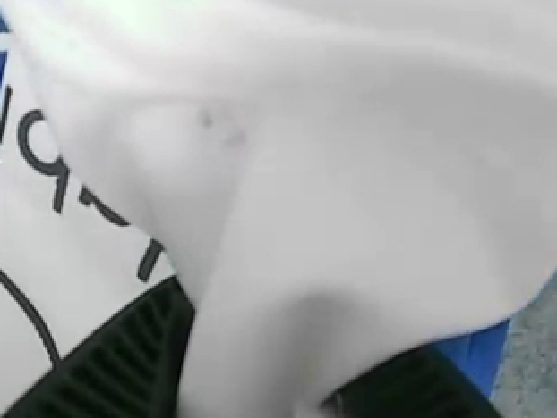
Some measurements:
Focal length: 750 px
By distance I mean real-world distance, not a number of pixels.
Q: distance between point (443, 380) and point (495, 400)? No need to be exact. 15 cm
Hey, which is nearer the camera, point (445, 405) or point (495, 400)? Point (445, 405)
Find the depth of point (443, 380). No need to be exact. 10 cm
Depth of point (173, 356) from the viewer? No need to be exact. 11 cm
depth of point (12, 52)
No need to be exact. 17 cm
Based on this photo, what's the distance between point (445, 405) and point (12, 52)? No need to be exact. 13 cm
